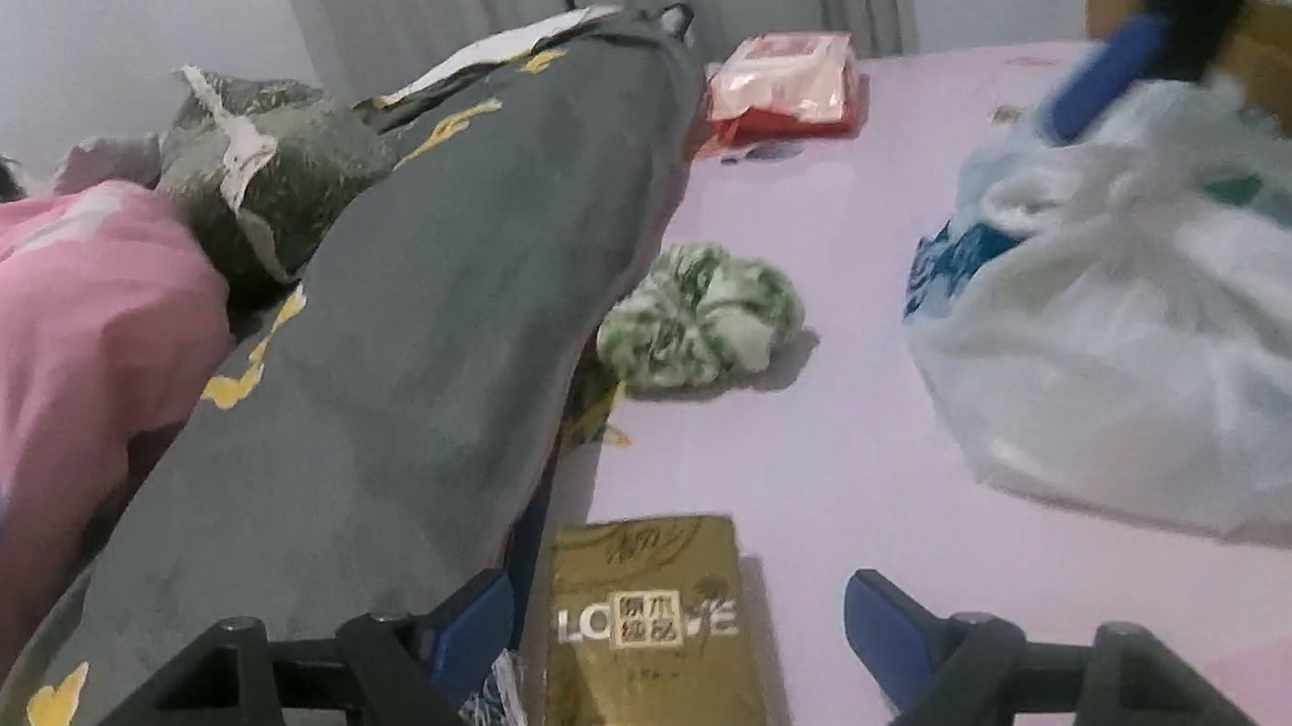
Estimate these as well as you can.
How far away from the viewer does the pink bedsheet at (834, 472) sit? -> ~9.5 inches
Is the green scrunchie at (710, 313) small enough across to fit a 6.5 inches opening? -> yes
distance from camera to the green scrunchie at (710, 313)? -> ~10.8 inches
